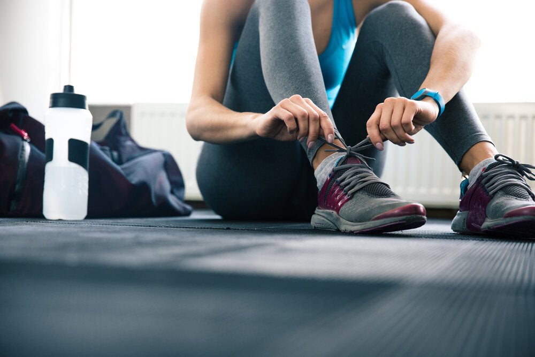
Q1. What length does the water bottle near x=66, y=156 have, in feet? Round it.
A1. 1

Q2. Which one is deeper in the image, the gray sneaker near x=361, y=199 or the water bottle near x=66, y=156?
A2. water bottle

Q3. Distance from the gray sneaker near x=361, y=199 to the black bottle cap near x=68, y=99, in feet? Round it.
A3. 2

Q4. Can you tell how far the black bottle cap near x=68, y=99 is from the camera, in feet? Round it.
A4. 4

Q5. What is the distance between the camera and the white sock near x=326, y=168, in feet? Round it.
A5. 3

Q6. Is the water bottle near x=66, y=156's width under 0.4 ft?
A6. yes

